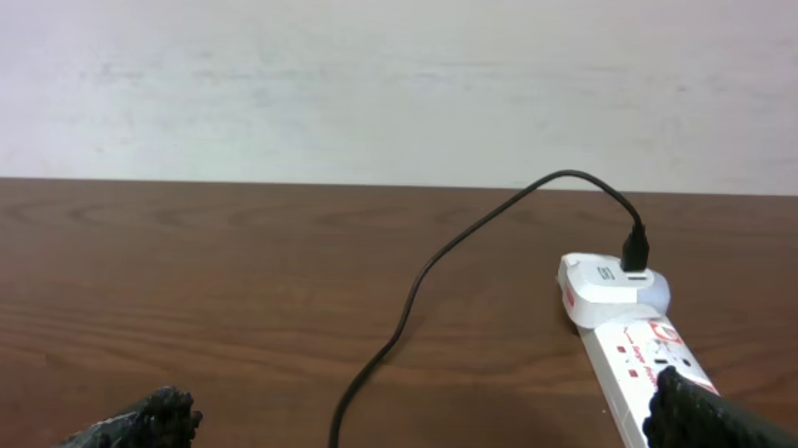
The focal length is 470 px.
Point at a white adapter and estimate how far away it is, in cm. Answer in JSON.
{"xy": [615, 300], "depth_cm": 32.5}
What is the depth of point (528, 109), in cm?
56.2
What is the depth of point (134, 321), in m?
0.380
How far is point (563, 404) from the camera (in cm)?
30.6
